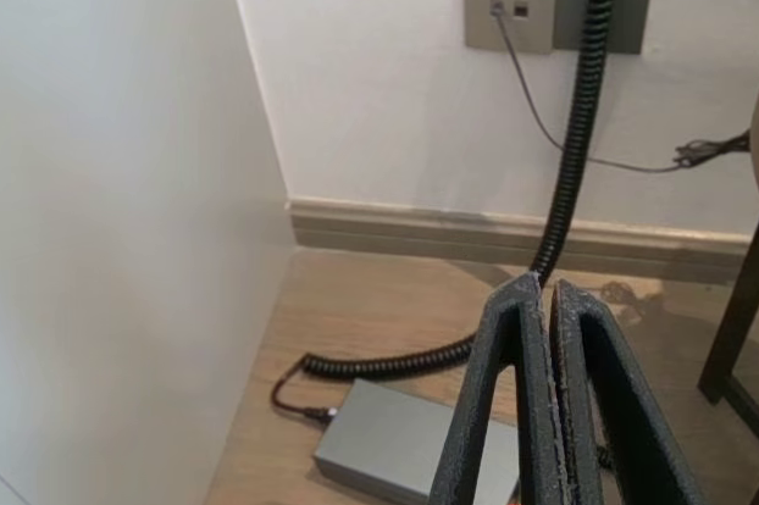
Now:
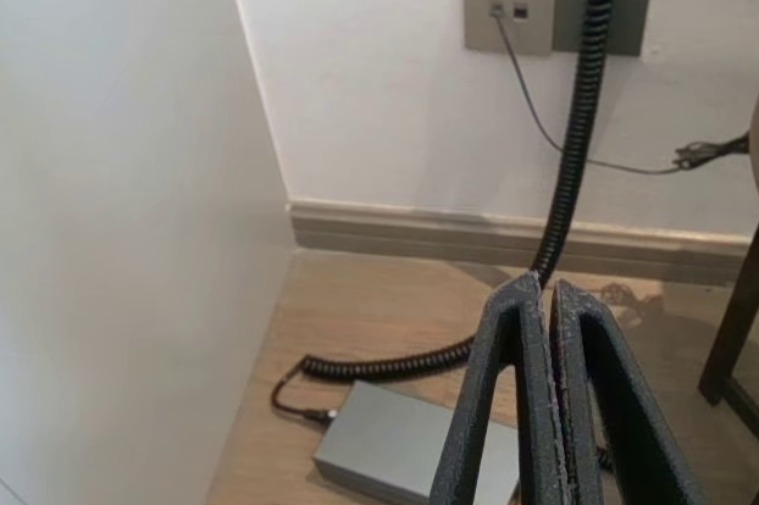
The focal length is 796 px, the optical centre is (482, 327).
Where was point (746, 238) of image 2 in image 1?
[746, 236]
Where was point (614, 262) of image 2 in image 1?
[614, 261]
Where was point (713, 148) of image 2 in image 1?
[713, 146]
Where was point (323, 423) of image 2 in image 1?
[323, 422]
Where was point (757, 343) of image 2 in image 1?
[757, 341]
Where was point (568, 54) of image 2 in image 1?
[568, 52]
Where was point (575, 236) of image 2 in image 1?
[575, 234]
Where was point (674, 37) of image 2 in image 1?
[675, 35]
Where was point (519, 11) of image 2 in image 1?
[519, 9]
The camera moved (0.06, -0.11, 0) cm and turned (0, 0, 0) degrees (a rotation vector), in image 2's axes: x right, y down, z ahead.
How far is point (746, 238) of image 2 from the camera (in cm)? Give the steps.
Match in image 1: (746, 236)
Lens distortion: small
With the camera's turn undone = (746, 236) rotated by (0, 0, 0) degrees = (746, 236)
Parallax in y = 236 - 238 = -2 px, too small to triangulate
Estimated depth ≈ 96.3 cm
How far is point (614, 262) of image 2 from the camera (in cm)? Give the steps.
Match in image 1: (614, 261)
Lens distortion: small
With the camera's turn undone = (614, 261) rotated by (0, 0, 0) degrees = (614, 261)
Parallax in y = 261 - 262 = -1 px, too small to triangulate
Estimated depth ≈ 102.1 cm
